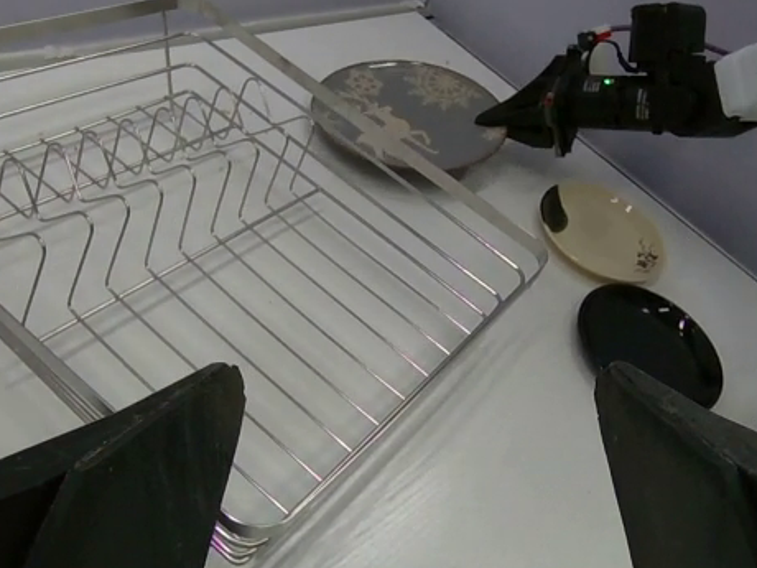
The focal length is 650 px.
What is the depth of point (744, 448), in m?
0.090
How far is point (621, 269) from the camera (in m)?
0.690
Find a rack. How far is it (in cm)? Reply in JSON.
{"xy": [137, 206], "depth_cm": 53.1}
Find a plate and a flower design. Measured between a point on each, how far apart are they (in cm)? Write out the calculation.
Plate: pixel (591, 223), depth ≈ 72.9 cm
Flower design: pixel (433, 84), depth ≈ 77.7 cm
Gap in the image plane ≈ 24.9 cm
Depth gap = 77.7 - 72.9 = 4.8 cm
Distance = √(gap in the image plane² + depth gap²) = √(24.9² + 4.8²) = 25.4 cm
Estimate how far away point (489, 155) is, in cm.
70.2
